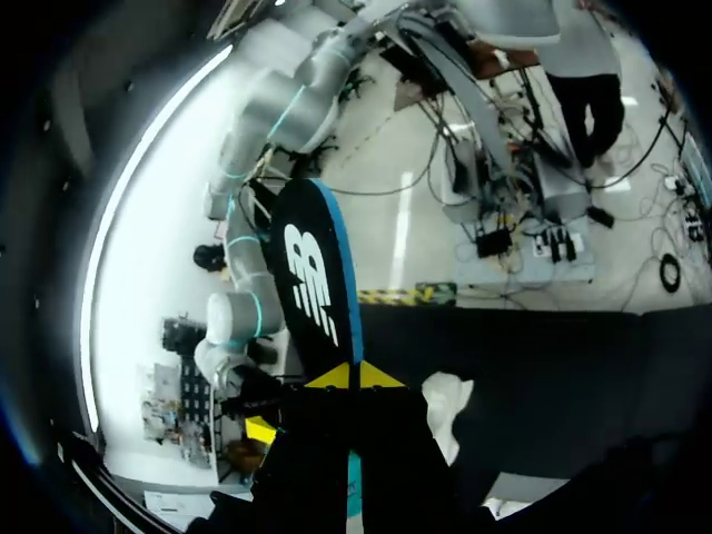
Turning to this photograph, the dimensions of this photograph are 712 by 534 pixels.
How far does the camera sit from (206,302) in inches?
100.18

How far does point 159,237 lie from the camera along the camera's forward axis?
2138mm

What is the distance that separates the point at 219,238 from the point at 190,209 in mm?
634

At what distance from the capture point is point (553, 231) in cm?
80.4

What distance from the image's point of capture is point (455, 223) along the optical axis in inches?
47.16

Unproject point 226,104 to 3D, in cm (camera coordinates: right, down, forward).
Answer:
(-211.5, -273.5, 259.6)

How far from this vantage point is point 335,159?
9.280 feet

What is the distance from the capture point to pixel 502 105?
3.740 feet

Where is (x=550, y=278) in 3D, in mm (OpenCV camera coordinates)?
(894, 23, 824)

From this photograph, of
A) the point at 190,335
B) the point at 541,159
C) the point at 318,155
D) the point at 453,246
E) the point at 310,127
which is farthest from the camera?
the point at 318,155

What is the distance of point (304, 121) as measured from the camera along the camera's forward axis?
32.4 centimetres

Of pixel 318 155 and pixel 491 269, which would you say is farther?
pixel 318 155

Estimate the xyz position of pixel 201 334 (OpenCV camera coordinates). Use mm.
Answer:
(-1738, 676, 2143)

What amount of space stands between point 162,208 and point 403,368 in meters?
3.243

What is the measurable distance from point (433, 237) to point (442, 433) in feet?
4.336

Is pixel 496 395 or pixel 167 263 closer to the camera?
pixel 496 395

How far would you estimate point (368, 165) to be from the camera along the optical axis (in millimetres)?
2278

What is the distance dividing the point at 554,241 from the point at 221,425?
4060 mm

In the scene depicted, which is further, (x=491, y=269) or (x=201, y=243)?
(x=201, y=243)

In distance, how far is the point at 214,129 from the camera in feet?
8.335

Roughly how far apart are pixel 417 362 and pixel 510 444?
314 mm

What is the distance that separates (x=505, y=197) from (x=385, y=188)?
1.159m

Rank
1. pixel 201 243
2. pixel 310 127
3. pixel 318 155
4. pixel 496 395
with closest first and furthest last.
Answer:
pixel 310 127
pixel 496 395
pixel 201 243
pixel 318 155
